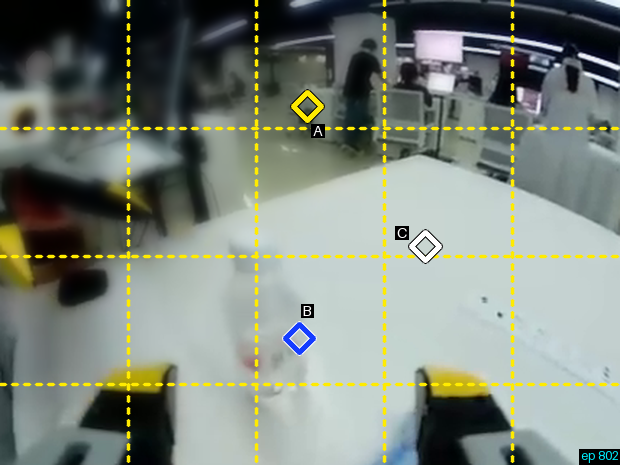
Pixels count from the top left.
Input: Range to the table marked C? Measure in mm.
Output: roughly 495 mm
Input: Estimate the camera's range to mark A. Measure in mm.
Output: roughly 4368 mm
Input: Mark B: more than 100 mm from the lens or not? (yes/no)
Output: yes
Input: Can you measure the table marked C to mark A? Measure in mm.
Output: roughly 4341 mm
